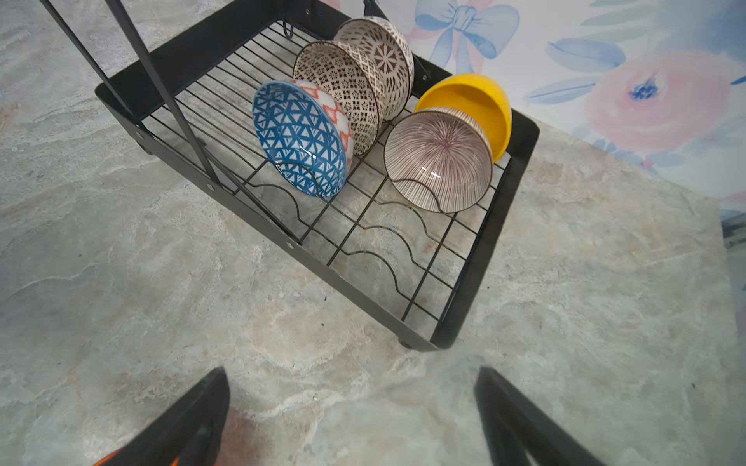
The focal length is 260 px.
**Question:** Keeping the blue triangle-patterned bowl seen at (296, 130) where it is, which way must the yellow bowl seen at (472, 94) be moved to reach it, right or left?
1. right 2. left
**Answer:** 2

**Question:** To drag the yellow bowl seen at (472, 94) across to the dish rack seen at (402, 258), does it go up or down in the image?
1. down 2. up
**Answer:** 1

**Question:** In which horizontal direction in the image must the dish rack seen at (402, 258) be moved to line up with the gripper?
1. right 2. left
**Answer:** 2

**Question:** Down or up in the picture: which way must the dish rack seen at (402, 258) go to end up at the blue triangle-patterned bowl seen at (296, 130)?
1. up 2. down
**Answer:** 1

